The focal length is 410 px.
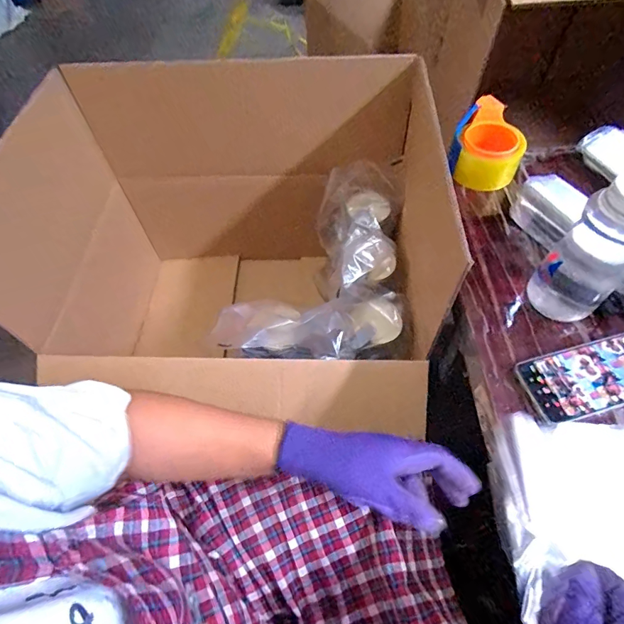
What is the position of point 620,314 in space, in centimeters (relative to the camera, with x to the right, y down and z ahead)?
(36.6, 0.4, 48.4)

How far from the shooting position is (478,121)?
654mm

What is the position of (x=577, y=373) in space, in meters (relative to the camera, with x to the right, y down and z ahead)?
(0.298, 0.070, 0.454)

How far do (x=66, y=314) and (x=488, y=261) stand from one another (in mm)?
976

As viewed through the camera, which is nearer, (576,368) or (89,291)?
(576,368)

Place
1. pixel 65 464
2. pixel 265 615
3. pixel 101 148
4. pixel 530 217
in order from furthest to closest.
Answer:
pixel 101 148 → pixel 530 217 → pixel 265 615 → pixel 65 464

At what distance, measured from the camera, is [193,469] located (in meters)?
0.39

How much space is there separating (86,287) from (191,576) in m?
0.86

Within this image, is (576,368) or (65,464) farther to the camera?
(576,368)

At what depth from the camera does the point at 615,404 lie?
43.3 cm

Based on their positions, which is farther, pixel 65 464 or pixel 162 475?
pixel 162 475

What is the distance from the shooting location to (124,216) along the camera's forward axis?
1009mm

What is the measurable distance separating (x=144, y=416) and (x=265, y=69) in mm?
687

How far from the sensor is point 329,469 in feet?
1.18

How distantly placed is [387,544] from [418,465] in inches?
5.04

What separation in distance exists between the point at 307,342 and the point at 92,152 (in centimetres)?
63.5

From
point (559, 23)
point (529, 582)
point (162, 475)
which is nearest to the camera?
point (529, 582)

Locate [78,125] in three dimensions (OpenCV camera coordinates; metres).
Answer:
(-0.461, -0.367, 0.810)

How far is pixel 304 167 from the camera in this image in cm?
93.3

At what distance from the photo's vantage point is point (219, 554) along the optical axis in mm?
431

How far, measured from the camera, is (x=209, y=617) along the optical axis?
0.33 m

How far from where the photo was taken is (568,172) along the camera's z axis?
2.168 feet

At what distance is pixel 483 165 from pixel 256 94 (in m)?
0.47
